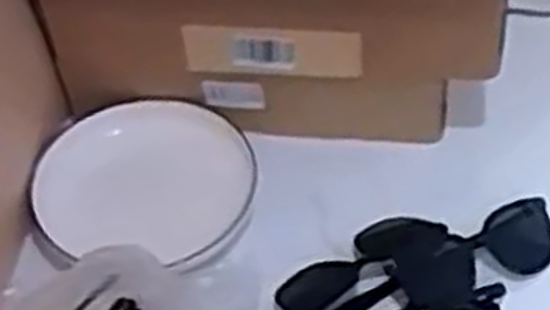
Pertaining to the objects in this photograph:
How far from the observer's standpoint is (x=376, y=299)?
0.807m

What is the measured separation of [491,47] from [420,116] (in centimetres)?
9.7

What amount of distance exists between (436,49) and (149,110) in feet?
0.811

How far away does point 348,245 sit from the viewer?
33.43 inches

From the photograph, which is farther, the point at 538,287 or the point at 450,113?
the point at 450,113

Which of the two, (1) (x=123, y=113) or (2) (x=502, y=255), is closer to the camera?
(2) (x=502, y=255)

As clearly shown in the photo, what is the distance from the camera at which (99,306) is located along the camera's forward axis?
764mm

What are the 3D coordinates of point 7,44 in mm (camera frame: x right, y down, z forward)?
(-196, -80, 834)

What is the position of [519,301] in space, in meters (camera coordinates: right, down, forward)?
(0.186, 0.111, 0.807)

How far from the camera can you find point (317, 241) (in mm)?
864

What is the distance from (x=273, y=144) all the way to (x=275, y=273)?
13.4 cm

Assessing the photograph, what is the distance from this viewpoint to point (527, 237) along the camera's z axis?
0.839 metres

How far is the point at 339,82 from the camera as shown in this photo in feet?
2.908

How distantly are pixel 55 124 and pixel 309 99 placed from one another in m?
0.208

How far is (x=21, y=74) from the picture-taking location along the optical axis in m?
0.857

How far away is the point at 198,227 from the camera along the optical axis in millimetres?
859

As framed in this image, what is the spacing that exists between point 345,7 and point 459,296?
0.233 meters

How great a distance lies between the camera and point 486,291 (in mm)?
803

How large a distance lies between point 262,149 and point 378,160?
0.326 ft

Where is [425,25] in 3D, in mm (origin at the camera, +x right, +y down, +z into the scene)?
(114, -98, 824)
